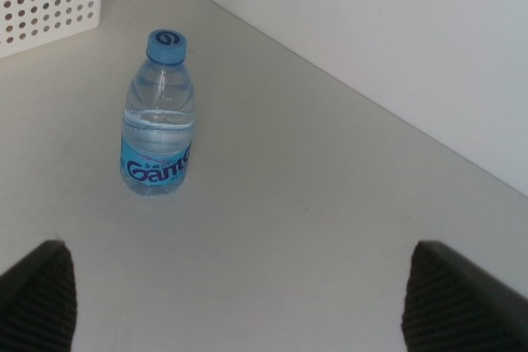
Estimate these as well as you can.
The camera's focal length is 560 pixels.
Input: Along the approach direction, how far is the bottle past the fingertips? Measure in cm. A rough figure will do.
Output: around 34 cm
Input: What's the forward offset of the blue cap from the fingertips along the tool axis? Measure in cm. A rough figure will do.
Output: around 33 cm
Input: Is the blue cap to the gripper's left or to its right?
Output: left
